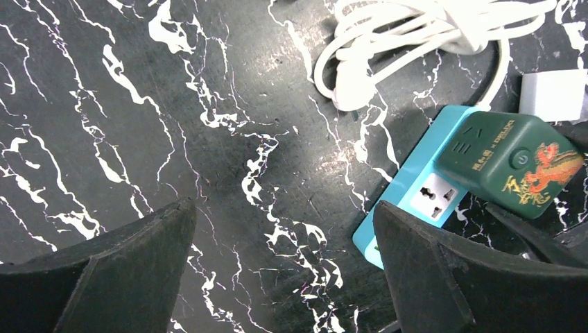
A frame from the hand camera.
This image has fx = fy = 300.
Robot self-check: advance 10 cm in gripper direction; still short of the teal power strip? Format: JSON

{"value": false}

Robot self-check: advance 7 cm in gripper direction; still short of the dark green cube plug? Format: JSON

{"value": false}

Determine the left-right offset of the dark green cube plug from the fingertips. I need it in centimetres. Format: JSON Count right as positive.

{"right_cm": 14.4}

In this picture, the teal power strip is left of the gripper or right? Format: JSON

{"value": "right"}

